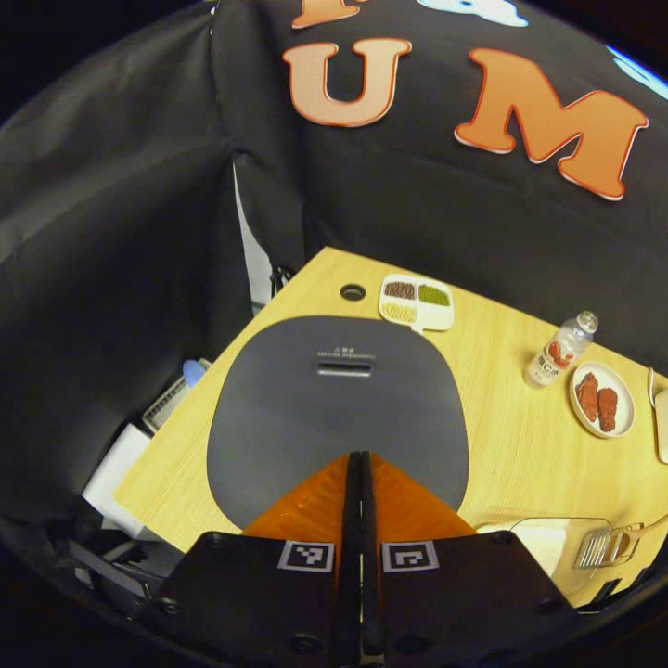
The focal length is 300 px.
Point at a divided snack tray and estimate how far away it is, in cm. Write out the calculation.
Location: (414, 298)
Edges: (379, 296), (453, 311)
Size in pixels = √((453 - 379)² + (311 - 296)²) = 76 px
True size ≈ 16.8 cm
Depth = focal length · true size / size in pixels = 300 · 16.8 / 76 = 66.3 cm
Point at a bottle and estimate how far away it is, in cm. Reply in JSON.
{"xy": [562, 351], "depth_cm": 41.8}
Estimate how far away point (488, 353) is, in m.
0.568
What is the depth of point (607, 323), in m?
0.565
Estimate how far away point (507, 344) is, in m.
0.590
